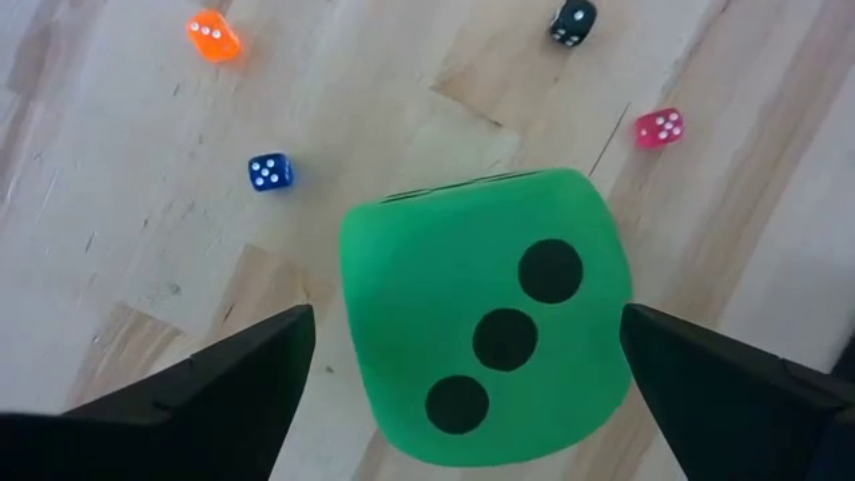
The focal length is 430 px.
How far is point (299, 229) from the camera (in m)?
0.185
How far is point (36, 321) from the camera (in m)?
0.184
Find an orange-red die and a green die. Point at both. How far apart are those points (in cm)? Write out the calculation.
Orange-red die: pixel (211, 35), depth ≈ 16.1 cm
Green die: pixel (485, 271), depth ≈ 11.1 cm
Difference across the image ≈ 12.9 cm
Depth difference = 16.1 - 11.1 = 5.0 cm
Straight-line distance = √(difference across the image² + depth difference²) = √(12.9² + 5.0²) = 13.8 cm
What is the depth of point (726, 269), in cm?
19.7
